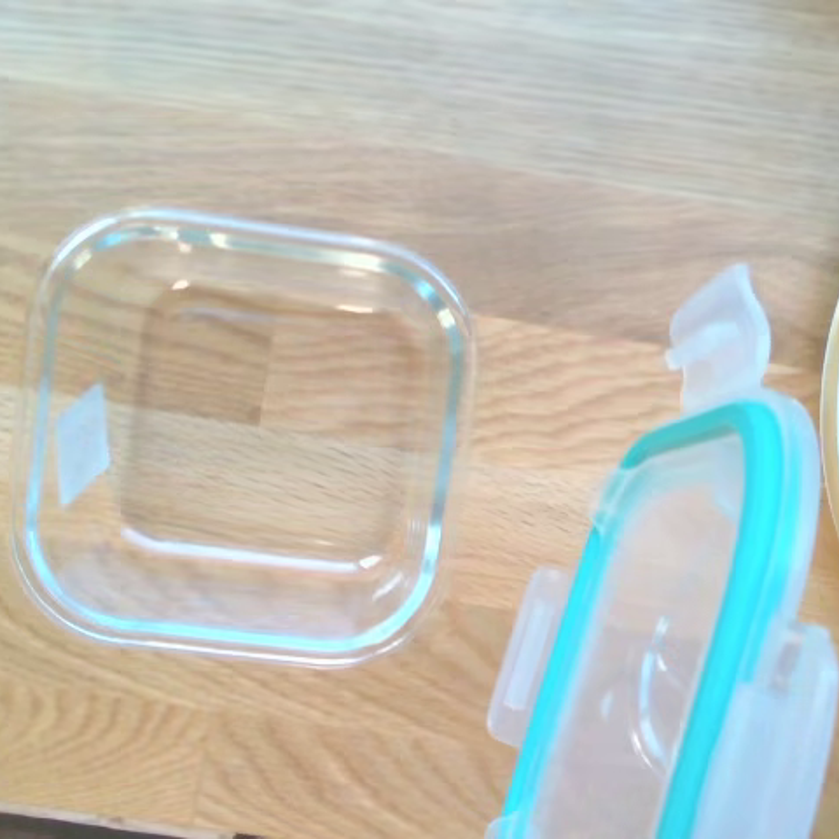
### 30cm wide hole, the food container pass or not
Yes

